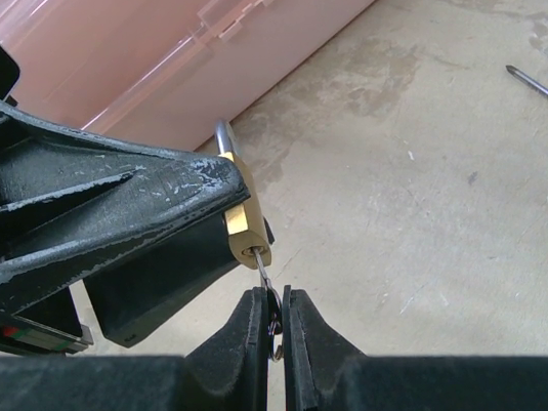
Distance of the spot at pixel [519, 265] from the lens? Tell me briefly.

29.3 centimetres, roughly.

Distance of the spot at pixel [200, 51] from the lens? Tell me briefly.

38.3 centimetres, roughly.

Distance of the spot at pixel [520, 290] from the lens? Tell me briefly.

28.7 centimetres, roughly.

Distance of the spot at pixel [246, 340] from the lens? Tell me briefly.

9.2 centimetres, roughly.

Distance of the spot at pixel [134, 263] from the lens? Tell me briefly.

18.1 centimetres, roughly.

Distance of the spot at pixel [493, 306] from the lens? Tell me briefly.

29.2 centimetres, roughly.

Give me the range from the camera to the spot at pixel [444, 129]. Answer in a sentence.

Its depth is about 35.8 centimetres.

